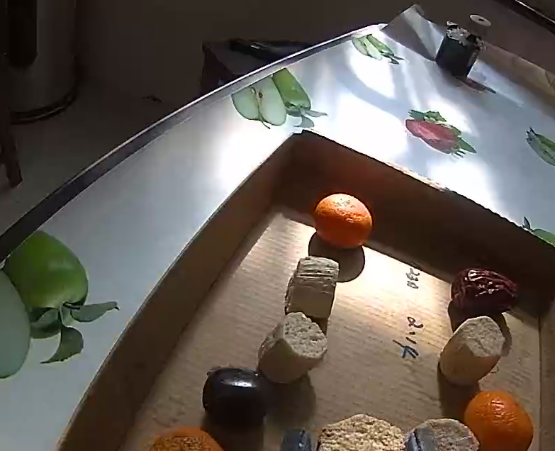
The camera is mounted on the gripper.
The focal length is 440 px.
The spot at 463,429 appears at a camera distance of 0.15 metres.
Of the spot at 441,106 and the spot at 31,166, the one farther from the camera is the spot at 31,166.
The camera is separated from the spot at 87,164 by 1.48 metres.
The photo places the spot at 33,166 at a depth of 1.44 metres.
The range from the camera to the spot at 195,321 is 0.20 metres.
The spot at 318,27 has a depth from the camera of 1.33 metres.
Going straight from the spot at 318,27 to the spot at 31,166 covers 1.10 metres.
